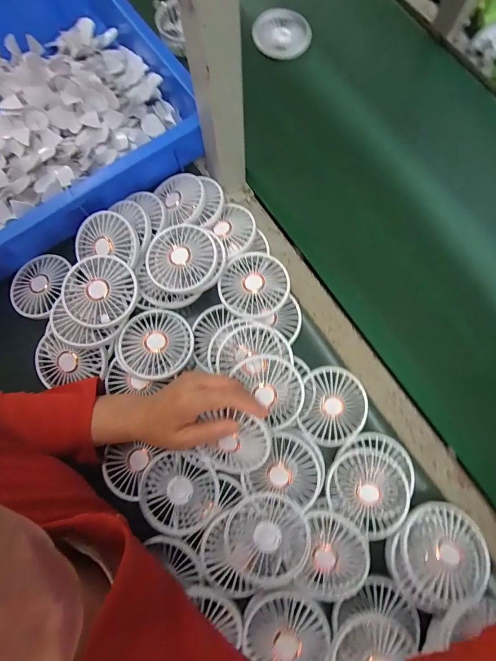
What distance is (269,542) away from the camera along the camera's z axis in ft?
1.167

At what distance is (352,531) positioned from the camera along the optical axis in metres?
0.355

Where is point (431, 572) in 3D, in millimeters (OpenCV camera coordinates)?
(183, 242, 337)

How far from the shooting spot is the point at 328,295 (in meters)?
0.449

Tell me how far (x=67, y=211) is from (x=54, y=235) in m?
0.045

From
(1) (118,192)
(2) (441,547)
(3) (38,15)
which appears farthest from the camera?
(3) (38,15)

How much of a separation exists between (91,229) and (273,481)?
0.379 metres

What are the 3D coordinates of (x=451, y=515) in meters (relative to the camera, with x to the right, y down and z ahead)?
(0.218, 0.198, 0.361)

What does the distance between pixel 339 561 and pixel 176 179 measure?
0.504 meters

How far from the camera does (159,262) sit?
414 mm

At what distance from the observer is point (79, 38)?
1.659 feet

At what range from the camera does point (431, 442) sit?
0.403 metres

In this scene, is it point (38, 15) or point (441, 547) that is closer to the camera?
point (441, 547)

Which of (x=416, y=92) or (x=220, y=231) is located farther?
(x=416, y=92)

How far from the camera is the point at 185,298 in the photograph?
423mm

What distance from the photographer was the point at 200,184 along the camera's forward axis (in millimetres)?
452

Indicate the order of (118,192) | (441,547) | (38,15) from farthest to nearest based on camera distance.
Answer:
(38,15) > (118,192) > (441,547)

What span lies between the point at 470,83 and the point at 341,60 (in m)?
0.205

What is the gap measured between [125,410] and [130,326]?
0.111 m

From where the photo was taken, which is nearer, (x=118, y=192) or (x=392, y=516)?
(x=392, y=516)

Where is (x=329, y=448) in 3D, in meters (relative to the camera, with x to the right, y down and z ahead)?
(0.098, 0.141, 0.405)

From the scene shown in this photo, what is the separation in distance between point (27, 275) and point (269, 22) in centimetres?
54.8

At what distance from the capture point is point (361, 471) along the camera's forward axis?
14.92 inches
